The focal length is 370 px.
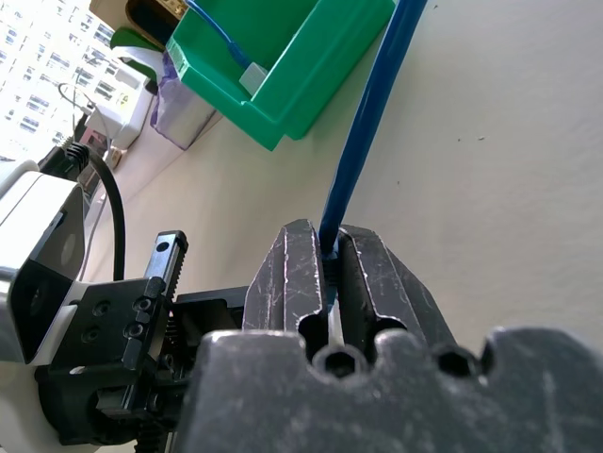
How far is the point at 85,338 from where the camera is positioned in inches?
4.78

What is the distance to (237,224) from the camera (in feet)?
0.871

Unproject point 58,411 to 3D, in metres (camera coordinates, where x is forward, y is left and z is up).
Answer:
(0.121, 0.078, -0.061)

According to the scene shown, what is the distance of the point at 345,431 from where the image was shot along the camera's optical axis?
0.123 ft

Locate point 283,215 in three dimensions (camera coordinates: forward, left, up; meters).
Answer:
(0.227, 0.008, 0.007)

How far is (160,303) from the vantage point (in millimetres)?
137

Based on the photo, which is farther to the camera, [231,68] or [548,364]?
[231,68]

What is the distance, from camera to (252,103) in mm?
223

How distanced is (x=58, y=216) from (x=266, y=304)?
0.073 metres

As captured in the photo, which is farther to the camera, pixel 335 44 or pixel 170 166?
pixel 170 166

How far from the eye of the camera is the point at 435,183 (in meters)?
0.151

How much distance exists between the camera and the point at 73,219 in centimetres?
11.3

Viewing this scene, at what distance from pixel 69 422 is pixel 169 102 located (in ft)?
1.099

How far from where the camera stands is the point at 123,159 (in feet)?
2.329

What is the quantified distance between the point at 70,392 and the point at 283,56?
19.2cm

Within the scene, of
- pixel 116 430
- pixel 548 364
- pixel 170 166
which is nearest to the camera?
pixel 548 364
